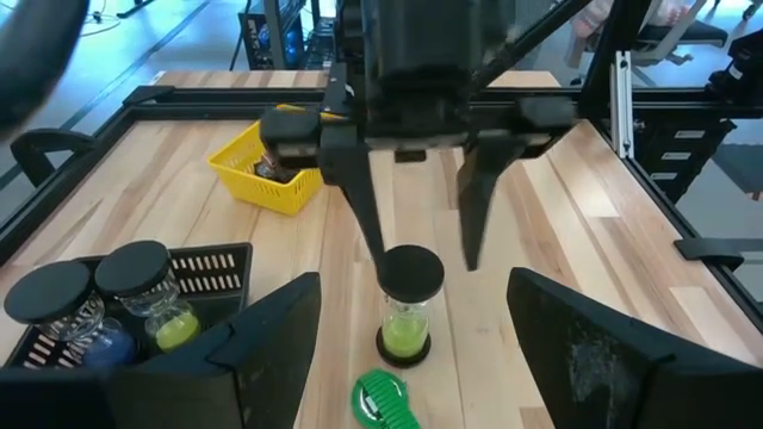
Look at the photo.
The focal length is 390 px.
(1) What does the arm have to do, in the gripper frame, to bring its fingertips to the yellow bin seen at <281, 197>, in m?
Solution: Move 0.122 m to the left, 0.066 m down and 0.304 m forward.
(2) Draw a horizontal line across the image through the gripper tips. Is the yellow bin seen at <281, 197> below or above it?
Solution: In the image, the yellow bin seen at <281, 197> is above the gripper tips.
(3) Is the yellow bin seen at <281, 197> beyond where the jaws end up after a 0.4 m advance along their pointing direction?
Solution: No
